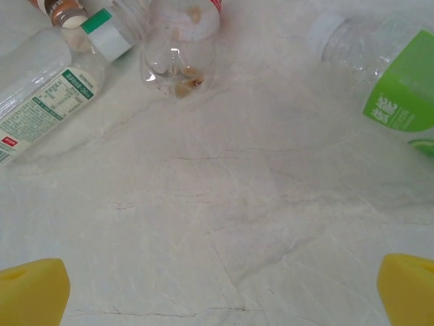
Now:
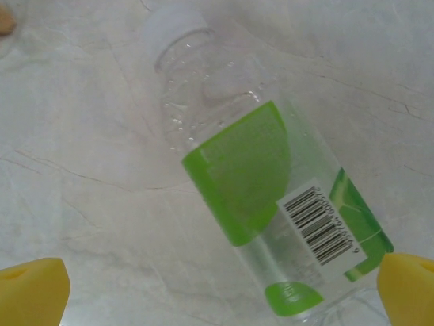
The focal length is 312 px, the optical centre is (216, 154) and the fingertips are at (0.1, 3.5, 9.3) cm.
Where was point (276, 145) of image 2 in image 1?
out of view
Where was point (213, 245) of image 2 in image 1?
[399, 166]
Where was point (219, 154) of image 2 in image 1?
[403, 67]
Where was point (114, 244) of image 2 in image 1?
[321, 189]
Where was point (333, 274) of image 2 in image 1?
out of view
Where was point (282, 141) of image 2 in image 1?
out of view
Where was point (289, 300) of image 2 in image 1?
out of view
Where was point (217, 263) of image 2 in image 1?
[407, 178]
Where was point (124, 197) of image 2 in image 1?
[316, 155]
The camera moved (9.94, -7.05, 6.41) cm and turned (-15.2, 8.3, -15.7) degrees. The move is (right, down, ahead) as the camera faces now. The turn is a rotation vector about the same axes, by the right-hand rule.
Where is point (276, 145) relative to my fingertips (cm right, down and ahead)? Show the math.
Same point in image 1: out of view, so can't triangulate
Depth ≈ 11.4 cm
Right of the camera = (x - centre x) · depth / focal length = (276 - 216) · 11.4 / 312 = 2.2 cm
Down from the camera = (y - centre y) · depth / focal length = (145 - 154) · 11.4 / 312 = -0.3 cm
Offset = (right, down, depth) - fingertips = (2.2, -0.3, 11.4) - (0.1, 3.5, 9.3) = (2.1, -3.8, 2.1) cm
Between the fingers? no
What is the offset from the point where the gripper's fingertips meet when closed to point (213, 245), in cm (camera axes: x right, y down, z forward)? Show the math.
Same point in image 1: (399, 166)
Lens distortion: small
Without the rotation = (399, 166) rotated by (15.2, -8.3, 15.7) degrees = (345, 126)
Shift in x = 345 - 213 = 132 px
Pixels from centre = 345 - 216 = 129 px
Depth = (focal length · move right - pixels from centre · move ahead) / shift = (312 · 9.94 - 129 · 6.41) / 132 = (3101.28 - 826.89) / 132 = 2274.39 / 132 = 17.2 cm
Right of the camera = (x - centre x) · depth / focal length = (213 - 216) · 17.2 / 312 = -0.2 cm
Down from the camera = (y - centre y) · depth / focal length = (245 - 154) · 17.2 / 312 = 5.0 cm
Offset = (right, down, depth) - fingertips = (-0.2, 5.0, 17.2) - (0.1, 3.5, 9.3) = (-0.3, 1.5, 7.9) cm
Between the fingers? no
